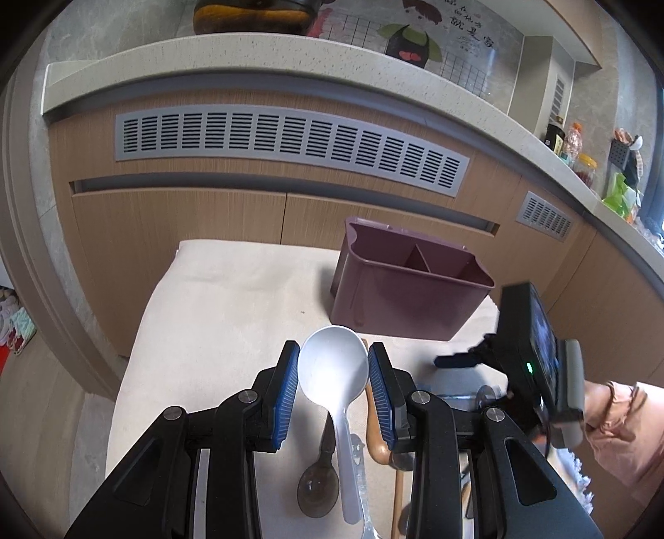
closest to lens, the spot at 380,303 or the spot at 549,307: The spot at 380,303
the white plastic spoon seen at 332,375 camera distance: 130 millimeters
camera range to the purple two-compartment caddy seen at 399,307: 275 millimeters
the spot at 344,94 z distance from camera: 284 millimeters
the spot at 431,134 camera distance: 331 millimeters
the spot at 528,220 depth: 459 millimeters
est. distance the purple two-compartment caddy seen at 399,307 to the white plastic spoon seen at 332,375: 163 millimeters
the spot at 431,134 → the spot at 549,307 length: 728 millimeters
